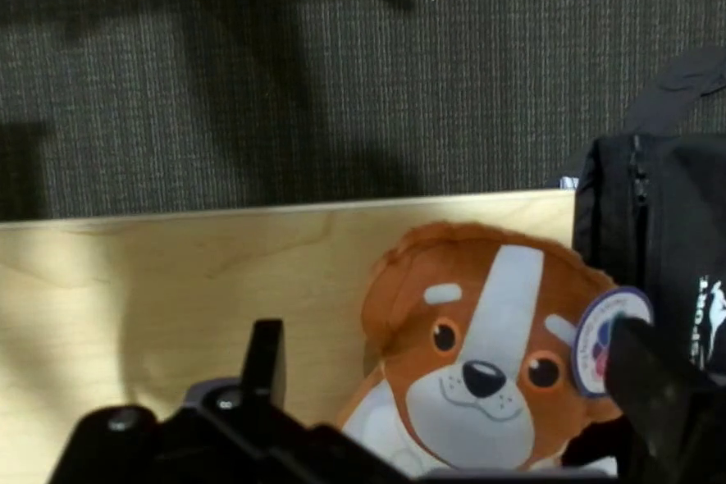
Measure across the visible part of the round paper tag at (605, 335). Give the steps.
True span ≈ 3.5 cm
Opposite edges: (576, 382), (636, 288)
Span in pixels = √((636 - 576)² + (382 - 288)²) = 112 px
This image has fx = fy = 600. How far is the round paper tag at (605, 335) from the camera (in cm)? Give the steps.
Distance = focal length · true span / span in pixels = 600 · 3.5 / 112 = 18.8 cm
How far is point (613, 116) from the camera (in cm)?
100.2
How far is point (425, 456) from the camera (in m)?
0.208
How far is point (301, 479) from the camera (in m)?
0.087
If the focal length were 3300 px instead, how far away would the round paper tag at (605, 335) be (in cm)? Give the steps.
Distance = focal length · true span / span in pixels = 3300 · 3.5 / 112 = 103.1 cm
